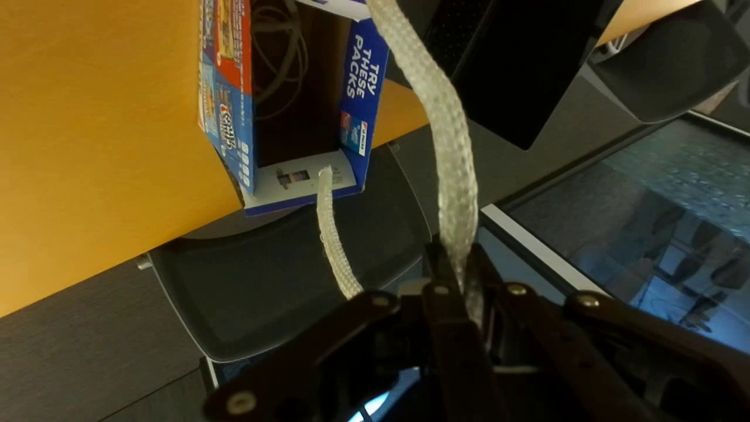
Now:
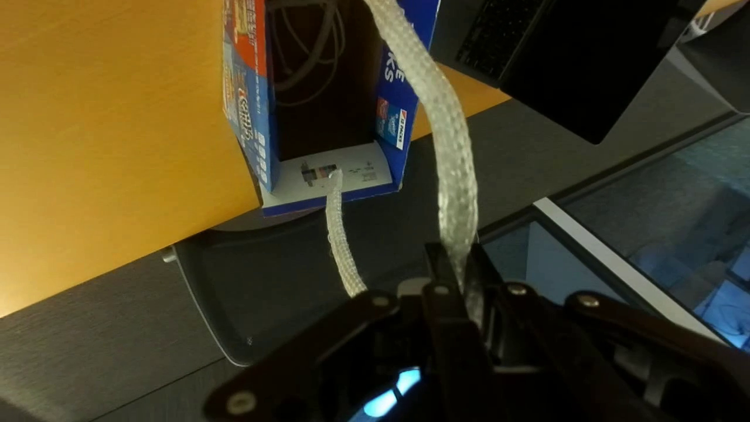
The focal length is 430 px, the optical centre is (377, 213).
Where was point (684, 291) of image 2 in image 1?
[619, 287]
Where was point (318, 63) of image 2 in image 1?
[285, 81]
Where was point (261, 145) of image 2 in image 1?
[244, 153]
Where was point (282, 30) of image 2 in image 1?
[252, 53]
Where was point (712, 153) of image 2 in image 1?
[634, 160]
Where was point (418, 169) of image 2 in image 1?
[375, 175]
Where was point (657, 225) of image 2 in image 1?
[592, 227]
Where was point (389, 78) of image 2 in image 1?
[351, 95]
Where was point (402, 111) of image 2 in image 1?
[363, 123]
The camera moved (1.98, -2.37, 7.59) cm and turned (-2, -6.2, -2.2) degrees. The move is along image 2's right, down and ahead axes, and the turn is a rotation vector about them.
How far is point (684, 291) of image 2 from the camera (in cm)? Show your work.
Match in image 1: (619, 287)
Lens distortion: small
With the camera's turn undone = (619, 287) rotated by (2, 6.2, 2.2) degrees = (680, 287)
Disparity in x = 680 - 684 = -4 px, too small to triangulate
Depth ≈ 379.6 cm
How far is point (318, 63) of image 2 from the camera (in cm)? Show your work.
Match in image 1: (285, 81)
Lens distortion: small
With the camera's turn undone = (285, 81) rotated by (2, 6.2, 2.2) degrees = (337, 64)
Disparity in x = 337 - 318 = 19 px
Pixels from centre = 337 - 377 = -40 px
Depth = (focal length × move right - pixels from centre × move ahead) / disparity = (430 × 1.98 - (-40) × 7.59) / 19 = (851.4 - (-303.6)) / 19 = 1155 / 19 = 60.8 cm
